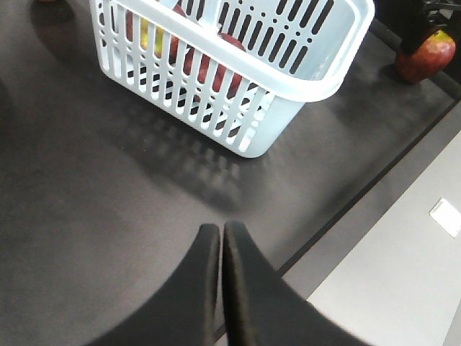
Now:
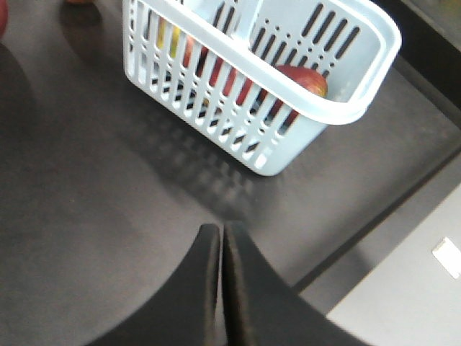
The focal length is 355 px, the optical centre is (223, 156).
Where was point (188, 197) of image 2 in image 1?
[175, 186]
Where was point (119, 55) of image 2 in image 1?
[93, 51]
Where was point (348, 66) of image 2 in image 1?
[326, 40]
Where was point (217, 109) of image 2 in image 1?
[195, 96]
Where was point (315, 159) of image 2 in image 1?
[300, 137]
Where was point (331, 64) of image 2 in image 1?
[309, 39]
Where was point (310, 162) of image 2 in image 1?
[295, 140]
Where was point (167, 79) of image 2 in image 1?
[142, 71]
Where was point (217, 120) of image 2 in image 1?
[196, 108]
